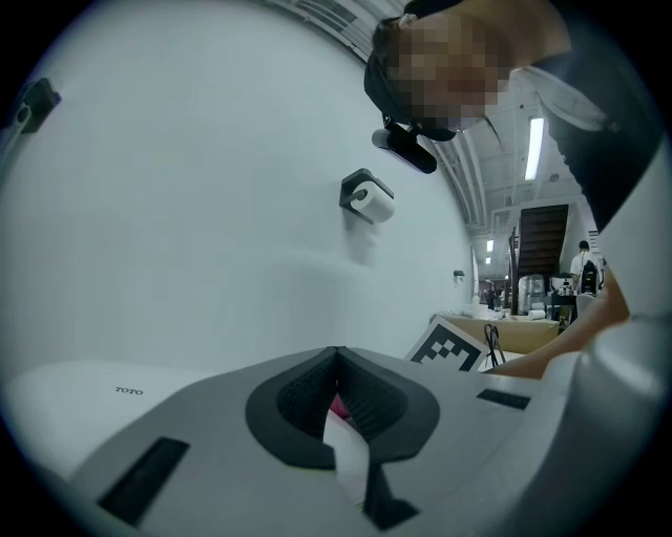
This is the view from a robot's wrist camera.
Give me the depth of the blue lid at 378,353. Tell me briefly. I don't see a blue lid.
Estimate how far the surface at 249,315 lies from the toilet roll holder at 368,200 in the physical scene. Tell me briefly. Approximately 39.5 cm.
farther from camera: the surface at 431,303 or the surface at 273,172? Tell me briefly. The more distant is the surface at 431,303.
